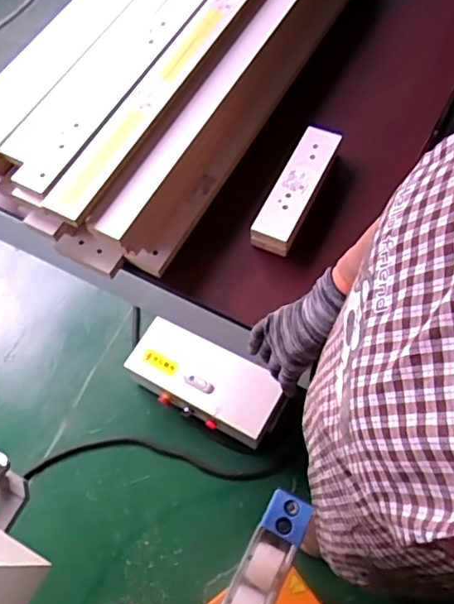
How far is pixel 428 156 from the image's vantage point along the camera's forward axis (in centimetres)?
37.9

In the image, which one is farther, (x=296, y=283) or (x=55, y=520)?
(x=55, y=520)

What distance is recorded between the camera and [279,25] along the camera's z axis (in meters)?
0.862

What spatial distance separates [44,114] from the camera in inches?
30.07

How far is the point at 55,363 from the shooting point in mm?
1602

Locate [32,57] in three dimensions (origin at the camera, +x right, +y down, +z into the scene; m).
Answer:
(-0.295, -0.371, 0.824)

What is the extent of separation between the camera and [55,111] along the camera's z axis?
2.491 ft

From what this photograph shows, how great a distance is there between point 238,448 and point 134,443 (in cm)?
28.9

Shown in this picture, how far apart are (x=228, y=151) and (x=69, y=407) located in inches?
39.56

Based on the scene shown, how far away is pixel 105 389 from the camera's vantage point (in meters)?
1.556

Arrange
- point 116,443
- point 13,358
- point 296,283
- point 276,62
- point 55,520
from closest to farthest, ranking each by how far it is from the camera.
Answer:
point 296,283
point 276,62
point 55,520
point 116,443
point 13,358

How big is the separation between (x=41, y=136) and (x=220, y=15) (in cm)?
34.0

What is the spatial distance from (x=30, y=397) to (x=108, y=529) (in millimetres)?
464

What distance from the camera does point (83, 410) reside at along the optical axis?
1531 millimetres

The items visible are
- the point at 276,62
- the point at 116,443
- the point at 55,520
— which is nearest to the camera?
the point at 276,62

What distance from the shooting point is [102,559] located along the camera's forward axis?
1317 mm

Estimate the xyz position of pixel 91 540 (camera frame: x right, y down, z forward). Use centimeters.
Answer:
(-33.7, 59.4, 132.0)

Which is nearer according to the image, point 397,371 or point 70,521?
point 397,371

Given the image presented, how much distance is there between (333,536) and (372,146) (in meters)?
0.571

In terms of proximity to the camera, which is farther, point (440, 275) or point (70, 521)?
point (70, 521)

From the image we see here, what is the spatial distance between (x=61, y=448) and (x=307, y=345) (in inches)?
41.70

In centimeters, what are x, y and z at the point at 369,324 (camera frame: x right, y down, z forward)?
(9.5, 1.5, 36.0)

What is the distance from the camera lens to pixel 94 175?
70.4cm
